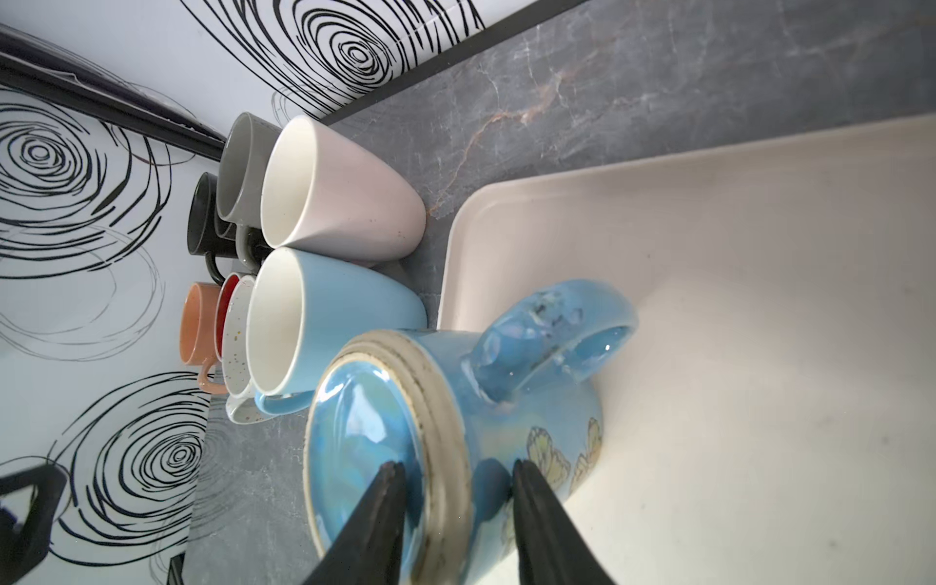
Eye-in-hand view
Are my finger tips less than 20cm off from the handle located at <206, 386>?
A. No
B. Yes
A
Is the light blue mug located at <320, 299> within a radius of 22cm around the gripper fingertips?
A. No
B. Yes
B
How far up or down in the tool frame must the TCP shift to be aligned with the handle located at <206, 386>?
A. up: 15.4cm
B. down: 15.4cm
B
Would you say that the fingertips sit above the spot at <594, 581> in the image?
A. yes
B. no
A
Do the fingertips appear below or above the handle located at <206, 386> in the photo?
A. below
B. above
A
